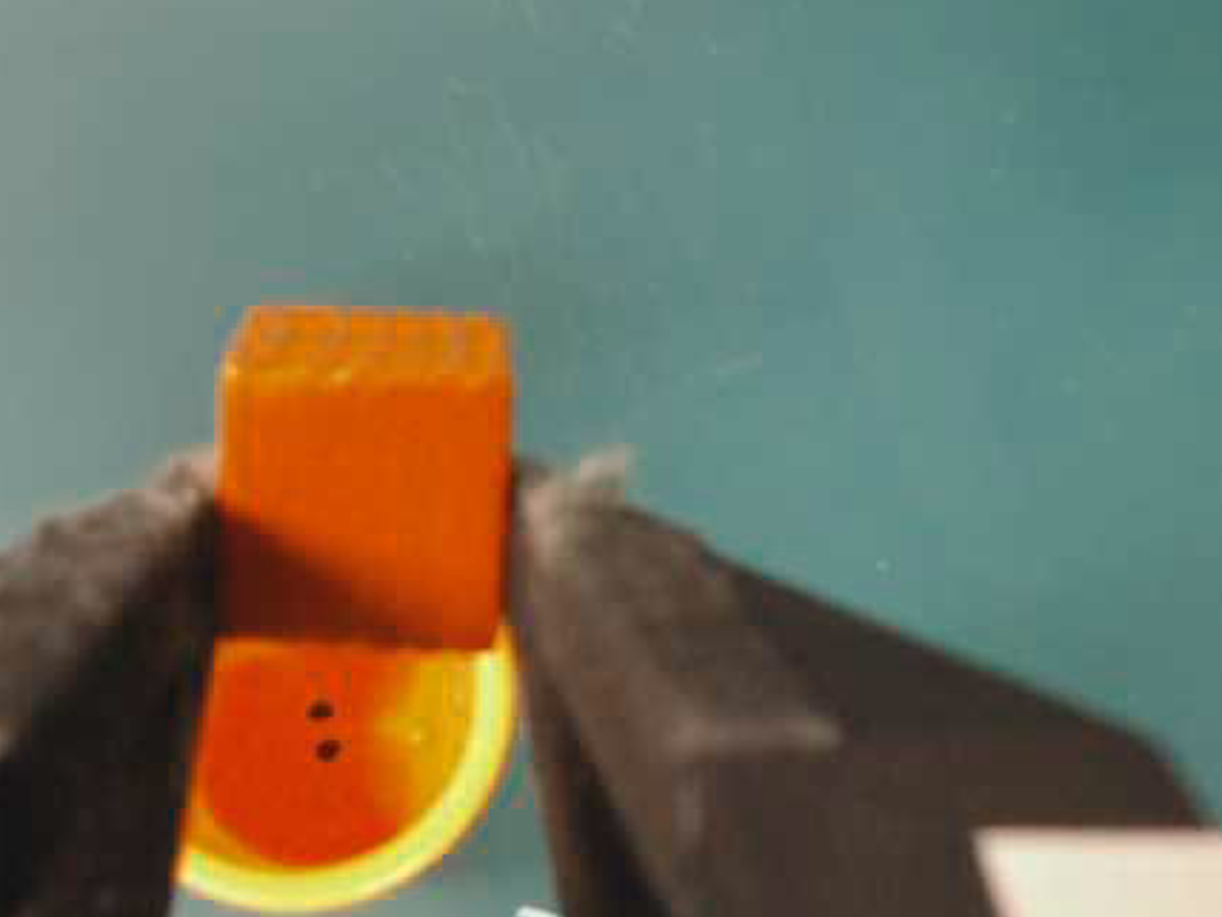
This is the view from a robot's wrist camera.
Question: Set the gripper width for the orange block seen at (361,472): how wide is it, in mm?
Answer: 21mm

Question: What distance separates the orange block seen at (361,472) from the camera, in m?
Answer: 0.137m

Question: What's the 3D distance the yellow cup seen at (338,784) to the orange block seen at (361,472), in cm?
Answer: 12.7cm

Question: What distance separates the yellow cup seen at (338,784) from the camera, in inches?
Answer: 10.0in

